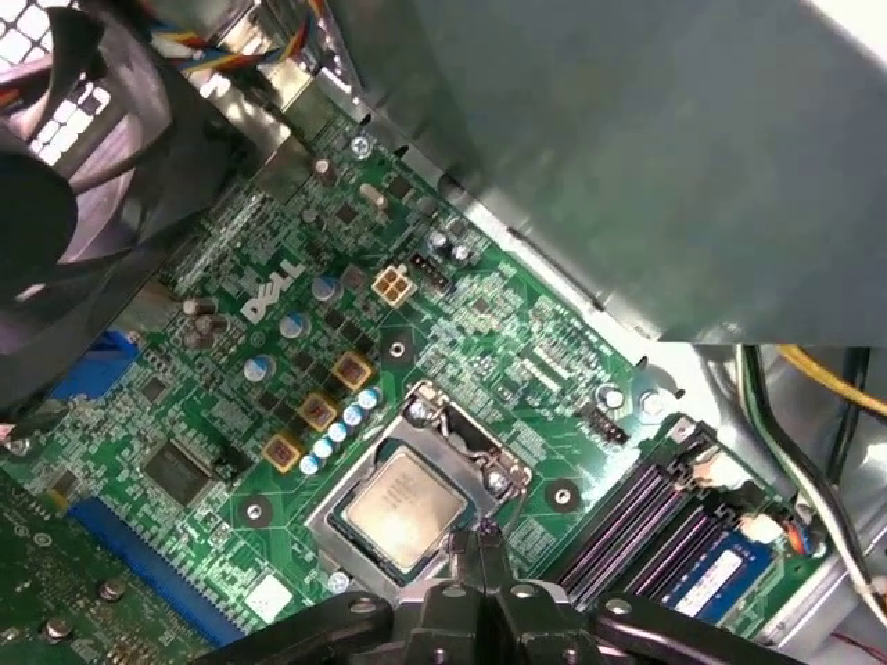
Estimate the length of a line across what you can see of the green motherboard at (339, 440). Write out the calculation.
Actual size: about 16.0 cm
Edges: (205, 598), (502, 250)
Size in pixels = sqrt((502 - 205)^2 + (598 - 250)^2) = 458 px
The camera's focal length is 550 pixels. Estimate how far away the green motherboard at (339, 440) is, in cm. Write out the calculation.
Distance from the camera = focal length * actual size / size in pixels = 550 * 16.0 / 458 = 19.2 cm
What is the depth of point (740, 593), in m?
0.158
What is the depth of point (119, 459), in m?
0.192
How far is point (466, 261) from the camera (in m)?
0.187
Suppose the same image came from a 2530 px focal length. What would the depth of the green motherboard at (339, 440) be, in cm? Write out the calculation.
Distance from the camera = focal length * actual size / size in pixels = 2530 * 16.0 / 458 = 88.4 cm
